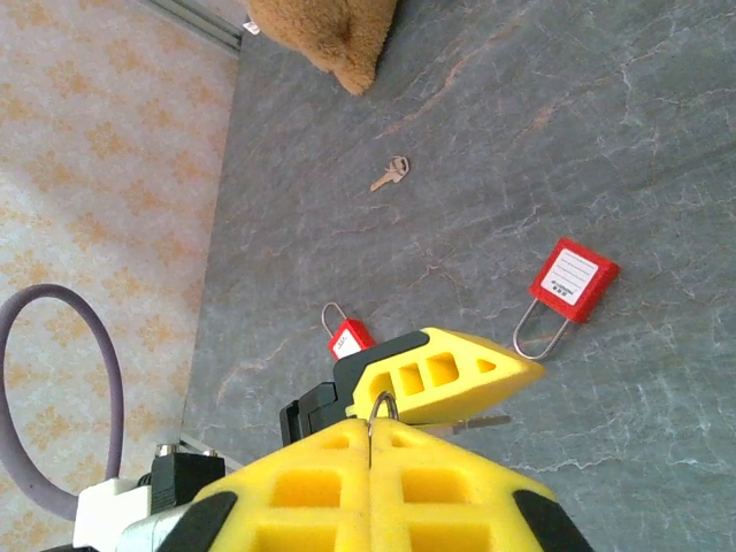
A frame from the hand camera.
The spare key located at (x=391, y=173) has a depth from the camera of 454 mm.
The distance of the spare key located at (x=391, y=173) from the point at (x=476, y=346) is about 328 mm.
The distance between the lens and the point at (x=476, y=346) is 151 mm.
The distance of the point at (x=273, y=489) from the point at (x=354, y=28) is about 475 mm.
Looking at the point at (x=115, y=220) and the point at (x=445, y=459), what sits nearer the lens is the point at (x=445, y=459).
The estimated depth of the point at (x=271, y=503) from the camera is 65 mm.
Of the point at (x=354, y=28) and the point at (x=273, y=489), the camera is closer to the point at (x=273, y=489).
